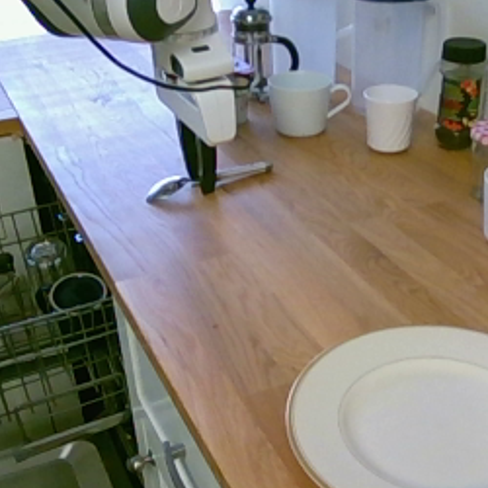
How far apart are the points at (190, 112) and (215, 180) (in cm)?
10.6
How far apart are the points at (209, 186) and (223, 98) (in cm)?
15.1
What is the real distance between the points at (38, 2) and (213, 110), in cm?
22.0
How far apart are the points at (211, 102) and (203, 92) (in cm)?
1.4
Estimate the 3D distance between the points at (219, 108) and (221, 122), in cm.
1.7
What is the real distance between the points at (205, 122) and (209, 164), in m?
0.10
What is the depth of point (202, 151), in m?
0.97
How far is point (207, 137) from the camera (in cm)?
90.2
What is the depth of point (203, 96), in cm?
88.0
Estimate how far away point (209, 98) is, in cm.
88.3
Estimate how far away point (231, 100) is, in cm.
89.5
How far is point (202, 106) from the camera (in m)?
0.88
